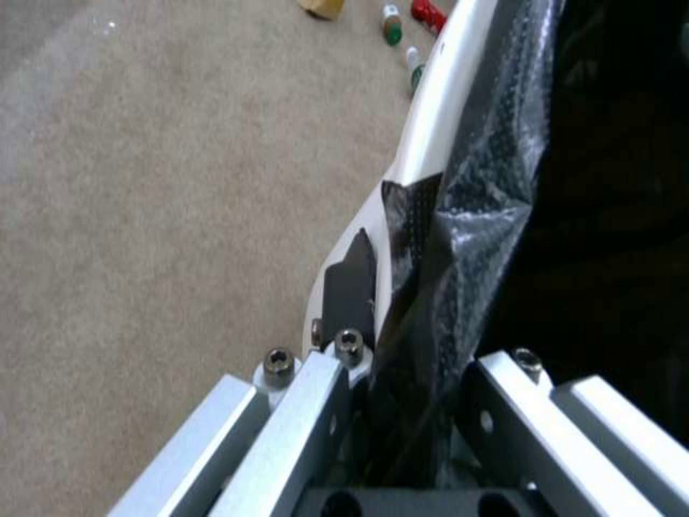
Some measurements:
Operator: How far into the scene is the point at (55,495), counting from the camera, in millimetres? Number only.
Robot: 286
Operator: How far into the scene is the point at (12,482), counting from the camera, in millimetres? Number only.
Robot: 282
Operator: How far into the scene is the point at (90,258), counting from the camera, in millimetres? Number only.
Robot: 390
